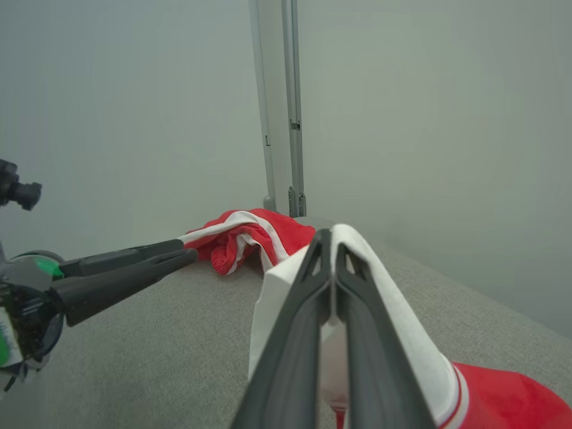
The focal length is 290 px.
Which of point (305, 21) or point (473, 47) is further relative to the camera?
point (305, 21)

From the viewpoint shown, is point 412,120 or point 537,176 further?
point 412,120

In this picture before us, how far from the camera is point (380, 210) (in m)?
0.77

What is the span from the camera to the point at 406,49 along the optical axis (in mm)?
607

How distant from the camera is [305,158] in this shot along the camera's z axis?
0.98 meters

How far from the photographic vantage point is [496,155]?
1.677 ft

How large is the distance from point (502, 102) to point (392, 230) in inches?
14.85

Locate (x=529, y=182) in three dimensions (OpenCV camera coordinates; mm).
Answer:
(437, -59, 474)

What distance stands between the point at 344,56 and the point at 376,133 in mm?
220

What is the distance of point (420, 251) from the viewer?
68.8 cm

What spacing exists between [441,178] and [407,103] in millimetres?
188

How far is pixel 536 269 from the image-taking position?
48.9 centimetres

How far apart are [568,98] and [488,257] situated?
1.038ft

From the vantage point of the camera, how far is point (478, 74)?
0.50 meters

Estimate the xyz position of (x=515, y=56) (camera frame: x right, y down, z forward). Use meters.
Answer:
(0.392, -0.272, 0.449)

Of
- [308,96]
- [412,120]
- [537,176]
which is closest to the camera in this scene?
[537,176]

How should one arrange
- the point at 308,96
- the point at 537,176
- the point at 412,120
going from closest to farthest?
the point at 537,176, the point at 412,120, the point at 308,96

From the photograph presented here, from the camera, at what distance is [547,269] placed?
0.47 metres

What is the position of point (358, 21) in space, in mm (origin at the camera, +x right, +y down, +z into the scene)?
(174, -462, 680)

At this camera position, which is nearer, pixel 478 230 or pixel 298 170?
pixel 478 230

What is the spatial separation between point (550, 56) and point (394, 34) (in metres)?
0.31

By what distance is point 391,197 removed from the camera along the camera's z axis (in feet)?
2.40

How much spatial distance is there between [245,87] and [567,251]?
2.720 feet
